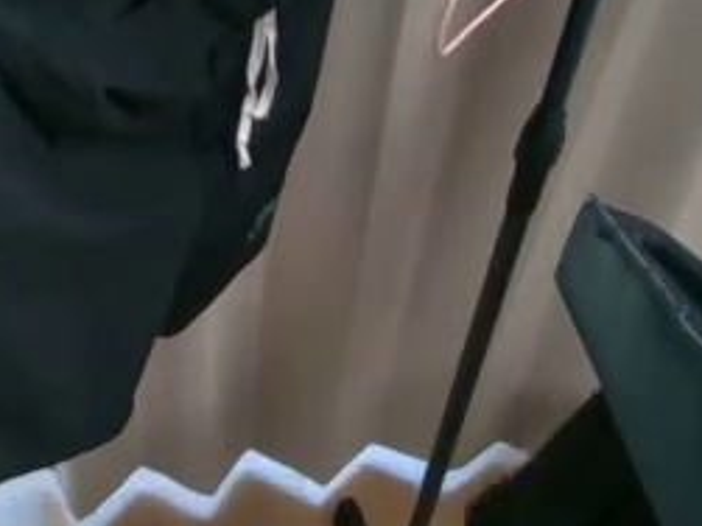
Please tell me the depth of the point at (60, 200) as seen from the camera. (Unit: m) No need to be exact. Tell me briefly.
Approximately 0.53 metres.
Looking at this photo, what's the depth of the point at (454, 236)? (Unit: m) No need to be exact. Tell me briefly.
It's roughly 1.27 metres from the lens.
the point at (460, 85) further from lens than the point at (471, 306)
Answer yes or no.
no
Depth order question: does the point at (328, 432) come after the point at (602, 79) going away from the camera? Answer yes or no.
yes
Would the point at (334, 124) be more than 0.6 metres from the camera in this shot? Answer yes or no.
yes
